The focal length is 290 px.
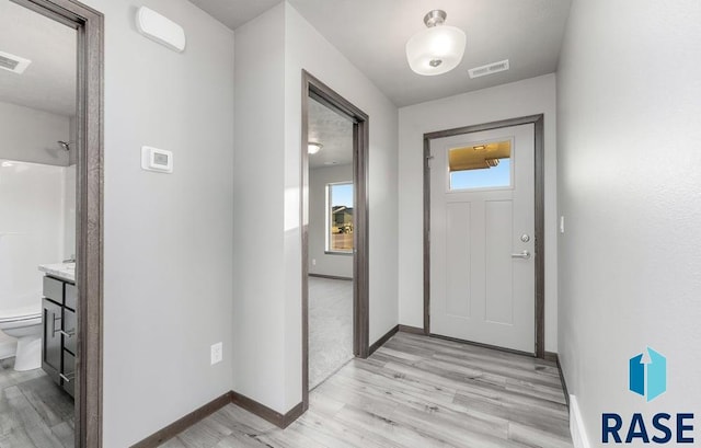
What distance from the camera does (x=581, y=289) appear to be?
156cm

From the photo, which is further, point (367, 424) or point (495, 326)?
point (495, 326)

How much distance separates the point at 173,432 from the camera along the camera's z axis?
165 cm

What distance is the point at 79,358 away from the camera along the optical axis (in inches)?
53.7

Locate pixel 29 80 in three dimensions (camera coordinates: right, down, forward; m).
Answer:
(-2.62, -1.17, 2.39)

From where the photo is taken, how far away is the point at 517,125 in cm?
279

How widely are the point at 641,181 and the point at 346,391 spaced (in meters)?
2.05

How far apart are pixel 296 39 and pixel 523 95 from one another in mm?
2147

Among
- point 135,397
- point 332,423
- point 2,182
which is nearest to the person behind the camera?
point 135,397

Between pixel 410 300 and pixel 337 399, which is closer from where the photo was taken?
pixel 337 399

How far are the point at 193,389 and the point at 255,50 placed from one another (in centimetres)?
215

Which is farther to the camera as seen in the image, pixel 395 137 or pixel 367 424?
pixel 395 137

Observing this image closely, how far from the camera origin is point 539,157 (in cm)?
268

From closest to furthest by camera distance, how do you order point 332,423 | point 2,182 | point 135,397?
1. point 135,397
2. point 332,423
3. point 2,182

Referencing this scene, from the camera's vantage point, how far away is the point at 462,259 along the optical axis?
3.04 meters

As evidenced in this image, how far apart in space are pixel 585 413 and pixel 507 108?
2.48 metres

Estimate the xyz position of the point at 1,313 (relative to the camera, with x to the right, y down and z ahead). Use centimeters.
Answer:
(-283, 73, 238)

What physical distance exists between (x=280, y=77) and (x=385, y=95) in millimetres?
1544

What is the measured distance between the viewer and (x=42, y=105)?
2820 millimetres

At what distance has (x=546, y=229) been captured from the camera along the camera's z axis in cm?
264

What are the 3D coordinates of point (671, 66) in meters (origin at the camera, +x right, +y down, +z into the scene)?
(0.70, -0.34, 0.64)

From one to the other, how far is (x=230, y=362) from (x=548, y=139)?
10.4 ft

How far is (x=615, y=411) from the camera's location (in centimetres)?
99
